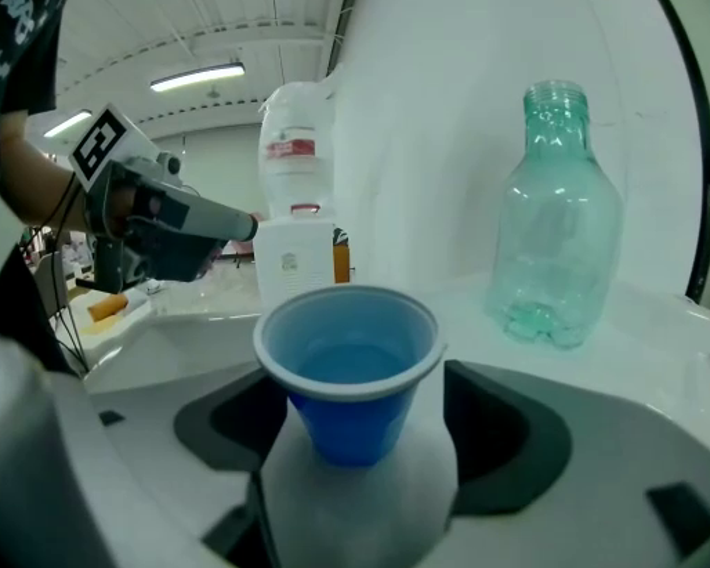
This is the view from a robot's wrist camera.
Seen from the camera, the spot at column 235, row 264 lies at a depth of 341 centimetres.
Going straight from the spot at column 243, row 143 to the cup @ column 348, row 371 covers 467 centimetres.
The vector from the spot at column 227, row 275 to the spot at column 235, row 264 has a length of 50 centimetres.
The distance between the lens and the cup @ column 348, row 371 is 12 centimetres.
